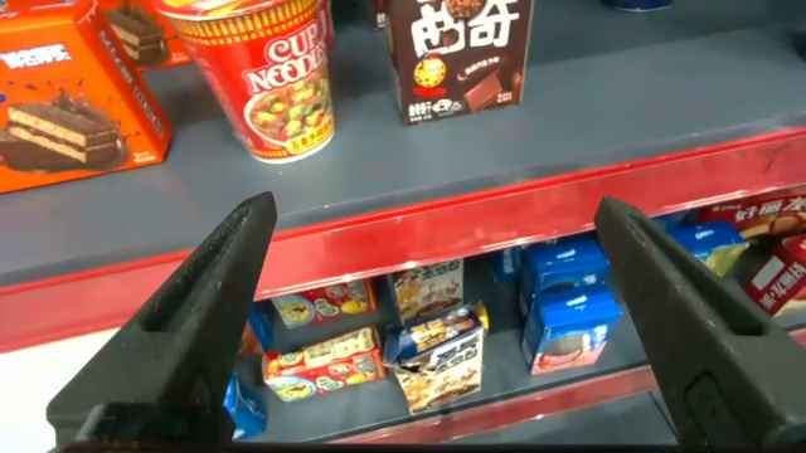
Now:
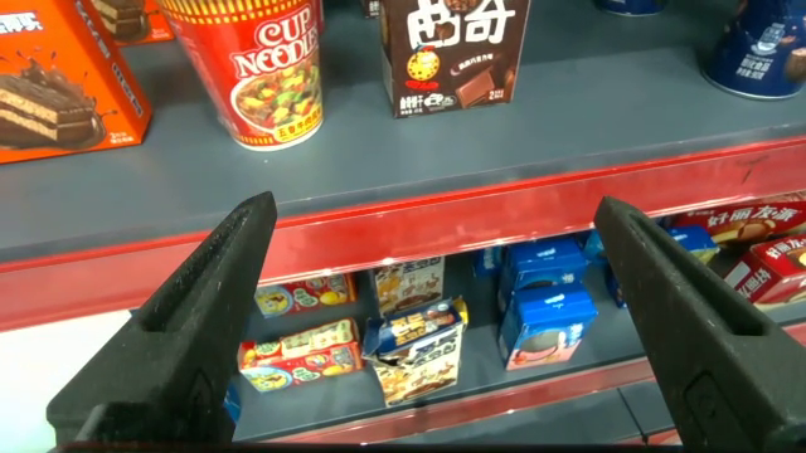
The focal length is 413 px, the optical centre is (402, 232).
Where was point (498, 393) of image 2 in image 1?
[524, 398]
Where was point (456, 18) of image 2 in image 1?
[460, 24]
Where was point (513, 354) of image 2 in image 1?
[536, 358]
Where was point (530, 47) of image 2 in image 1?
[538, 48]
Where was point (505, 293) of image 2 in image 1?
[526, 297]
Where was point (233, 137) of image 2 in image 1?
[249, 152]
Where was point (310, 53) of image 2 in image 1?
[319, 66]
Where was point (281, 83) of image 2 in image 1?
[292, 97]
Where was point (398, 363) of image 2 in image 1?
[420, 369]
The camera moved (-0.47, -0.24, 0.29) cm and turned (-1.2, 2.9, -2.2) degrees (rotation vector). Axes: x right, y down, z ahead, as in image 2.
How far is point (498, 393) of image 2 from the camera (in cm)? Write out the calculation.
Match in image 1: (524, 398)
Lens distortion: small
With the camera's turn undone = (524, 398) rotated by (1.2, -2.9, 2.2) degrees = (495, 390)
Disparity in x = 495 − 498 = -3 px, too small to triangulate
Estimated depth ≈ 59.9 cm
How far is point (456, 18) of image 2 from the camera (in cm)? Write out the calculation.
Match in image 1: (460, 24)
Lens distortion: small
With the camera's turn undone = (460, 24) rotated by (1.2, -2.9, 2.2) degrees = (447, 16)
Disparity in x = 447 − 456 = -9 px, too small to triangulate
Estimated depth ≈ 25.2 cm
